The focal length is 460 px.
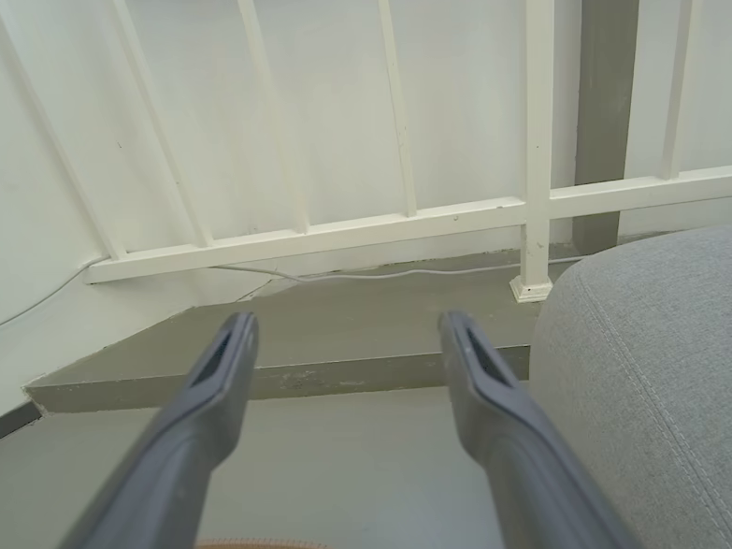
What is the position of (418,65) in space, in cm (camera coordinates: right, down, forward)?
(9.1, -36.2, 80.3)

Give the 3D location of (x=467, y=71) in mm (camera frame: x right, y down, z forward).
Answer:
(180, -359, 825)

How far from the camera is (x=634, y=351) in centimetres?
34.4

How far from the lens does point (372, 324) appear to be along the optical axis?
0.85 meters

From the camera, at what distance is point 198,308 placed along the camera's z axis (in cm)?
103.9

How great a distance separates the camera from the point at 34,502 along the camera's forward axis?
0.69m

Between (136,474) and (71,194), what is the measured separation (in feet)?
3.06

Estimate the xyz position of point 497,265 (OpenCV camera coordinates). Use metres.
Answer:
(0.273, -0.020, 0.968)

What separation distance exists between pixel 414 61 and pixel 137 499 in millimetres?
848

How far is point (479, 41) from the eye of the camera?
79.9 centimetres

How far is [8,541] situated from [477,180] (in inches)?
40.17

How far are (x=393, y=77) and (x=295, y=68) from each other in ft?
0.71

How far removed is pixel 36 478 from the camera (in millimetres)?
736

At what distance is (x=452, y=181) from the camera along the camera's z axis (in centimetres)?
92.3

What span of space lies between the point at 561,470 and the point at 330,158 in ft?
2.83

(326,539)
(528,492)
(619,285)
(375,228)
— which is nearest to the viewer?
(528,492)

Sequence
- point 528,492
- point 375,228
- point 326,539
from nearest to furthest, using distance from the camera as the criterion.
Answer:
point 528,492 < point 326,539 < point 375,228

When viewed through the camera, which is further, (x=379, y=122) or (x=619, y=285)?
(x=379, y=122)

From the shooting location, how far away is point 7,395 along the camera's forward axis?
2.741 feet

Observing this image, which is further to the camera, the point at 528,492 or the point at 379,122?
the point at 379,122

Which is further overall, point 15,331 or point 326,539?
point 15,331

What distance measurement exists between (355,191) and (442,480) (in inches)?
21.61

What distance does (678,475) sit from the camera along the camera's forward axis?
0.26 metres
